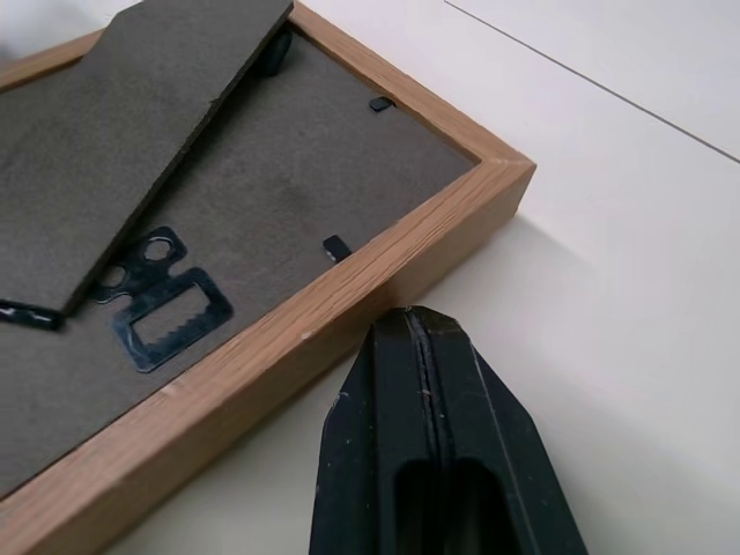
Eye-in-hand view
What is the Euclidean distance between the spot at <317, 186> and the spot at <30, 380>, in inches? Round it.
3
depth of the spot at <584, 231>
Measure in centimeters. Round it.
12
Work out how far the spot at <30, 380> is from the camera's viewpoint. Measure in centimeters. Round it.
8
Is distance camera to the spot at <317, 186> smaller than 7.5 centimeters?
no
